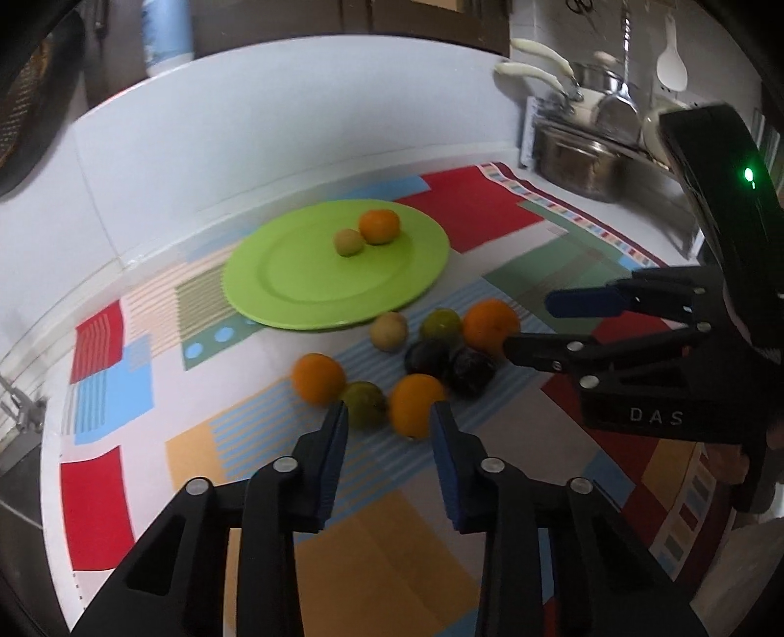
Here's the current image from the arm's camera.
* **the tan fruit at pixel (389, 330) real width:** 1.0 in
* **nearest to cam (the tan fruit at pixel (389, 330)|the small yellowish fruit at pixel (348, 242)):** The tan fruit
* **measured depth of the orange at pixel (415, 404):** 5.9 in
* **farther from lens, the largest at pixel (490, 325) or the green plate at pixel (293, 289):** The green plate
